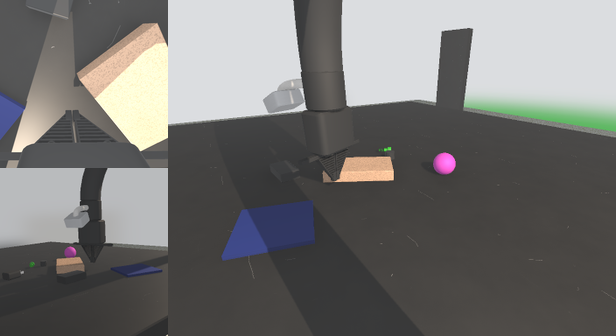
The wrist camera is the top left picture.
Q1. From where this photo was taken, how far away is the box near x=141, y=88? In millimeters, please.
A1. The depth is 136 mm.

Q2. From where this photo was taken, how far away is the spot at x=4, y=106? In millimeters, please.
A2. The depth is 130 mm.

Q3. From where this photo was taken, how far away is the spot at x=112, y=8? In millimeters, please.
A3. The depth is 120 mm.

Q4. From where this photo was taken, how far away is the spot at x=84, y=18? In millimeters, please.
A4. The depth is 118 mm.

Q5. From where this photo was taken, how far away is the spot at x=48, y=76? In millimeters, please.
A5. The depth is 132 mm.

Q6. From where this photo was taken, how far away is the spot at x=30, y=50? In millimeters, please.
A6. The depth is 118 mm.

